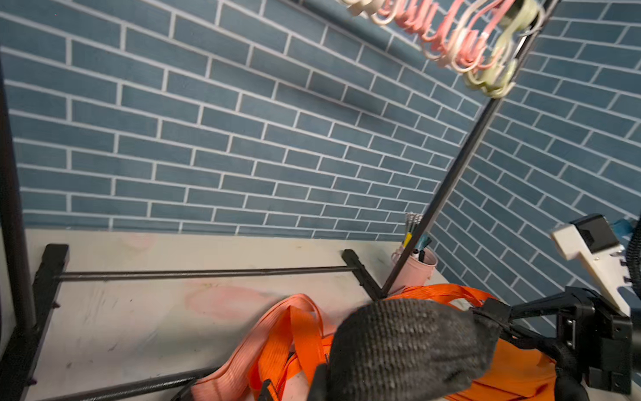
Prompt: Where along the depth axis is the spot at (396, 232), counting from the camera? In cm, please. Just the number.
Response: 100.9

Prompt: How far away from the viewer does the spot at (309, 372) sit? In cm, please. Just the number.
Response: 38.7

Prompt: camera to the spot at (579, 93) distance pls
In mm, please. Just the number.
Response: 678

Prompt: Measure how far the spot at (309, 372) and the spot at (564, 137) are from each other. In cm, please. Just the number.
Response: 78.3

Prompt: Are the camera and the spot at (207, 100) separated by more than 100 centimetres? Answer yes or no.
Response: no

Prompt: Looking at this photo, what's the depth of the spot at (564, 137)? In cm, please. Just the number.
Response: 69.9

